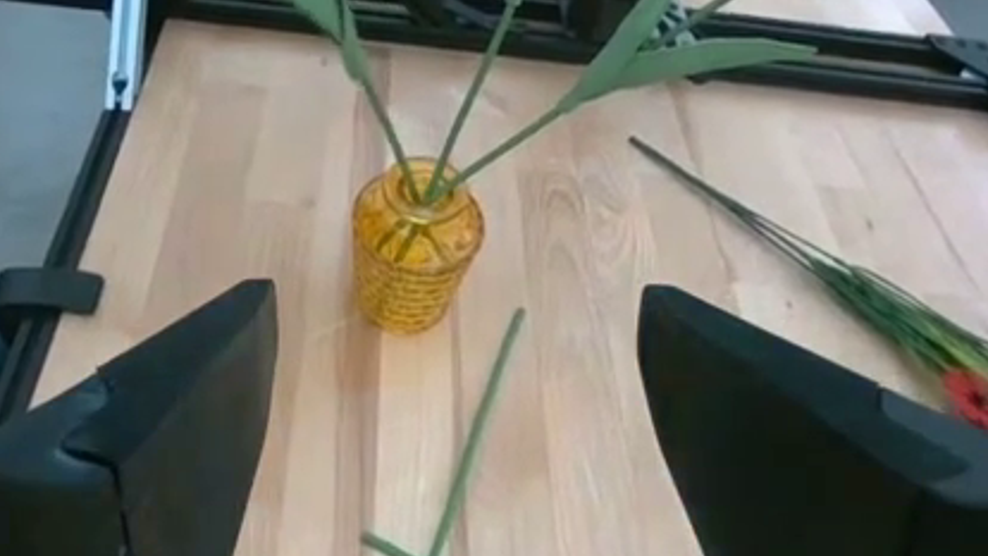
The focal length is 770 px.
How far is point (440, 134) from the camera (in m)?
0.575
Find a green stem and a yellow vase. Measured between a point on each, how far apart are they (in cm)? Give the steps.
Green stem: pixel (516, 323), depth ≈ 47.2 cm
Yellow vase: pixel (416, 239), depth ≈ 40.5 cm
Offset in the image plane ≈ 8.5 cm
Depth offset = 47.2 - 40.5 = 6.7 cm
Straight-line distance = sqrt(offset in the image plane^2 + depth offset^2) = sqrt(8.5^2 + 6.7^2) = 10.8 cm
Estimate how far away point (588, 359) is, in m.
0.463
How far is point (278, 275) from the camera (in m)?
0.476
